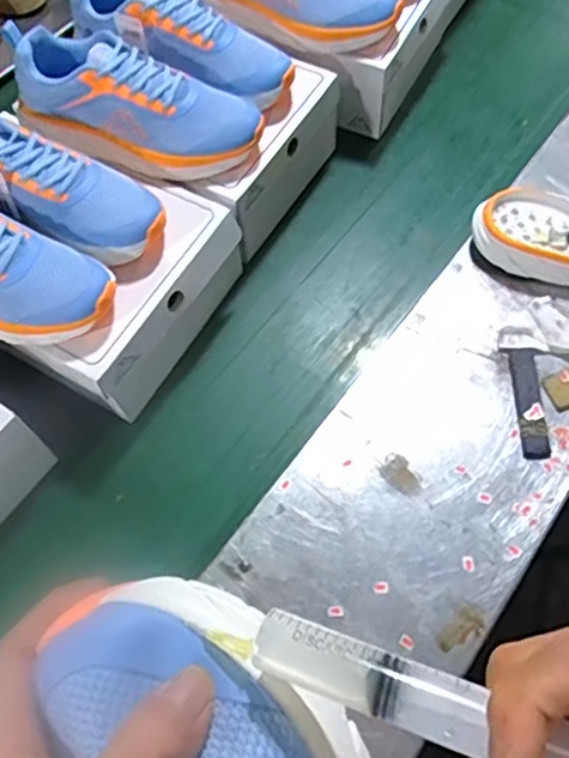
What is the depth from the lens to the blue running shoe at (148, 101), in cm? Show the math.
Edges: (2, 33), (250, 156)
True size across the line of sight ≈ 30.8 cm
Apparent size = √((250 - 2)² + (156 - 33)²) = 277 px
Focal length ≈ 670 px
Depth = focal length · true size / apparent size = 670 · 30.8 / 277 = 74.5 cm
